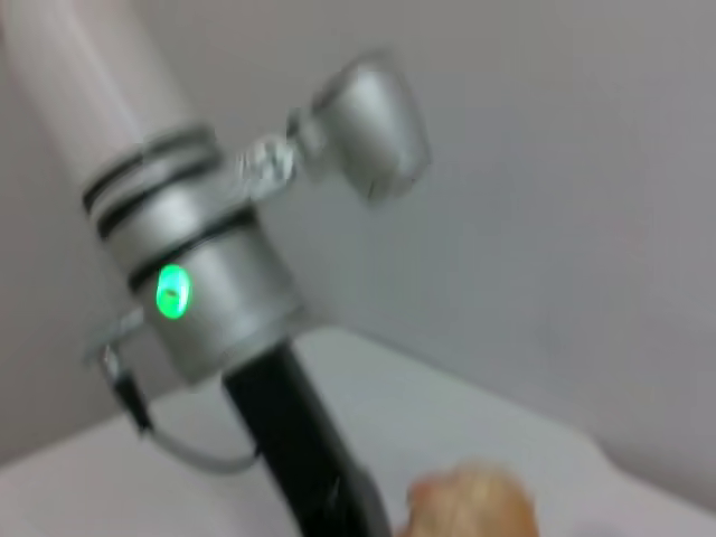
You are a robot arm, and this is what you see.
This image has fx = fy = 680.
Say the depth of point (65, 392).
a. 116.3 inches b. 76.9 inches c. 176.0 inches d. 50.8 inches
d
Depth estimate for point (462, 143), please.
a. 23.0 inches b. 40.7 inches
a
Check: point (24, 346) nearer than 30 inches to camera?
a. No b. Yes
a
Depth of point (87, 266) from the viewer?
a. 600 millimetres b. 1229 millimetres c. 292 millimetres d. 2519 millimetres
b
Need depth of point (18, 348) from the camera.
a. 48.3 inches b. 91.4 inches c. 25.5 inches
a
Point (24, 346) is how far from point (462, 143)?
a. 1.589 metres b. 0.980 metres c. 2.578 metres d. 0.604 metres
b
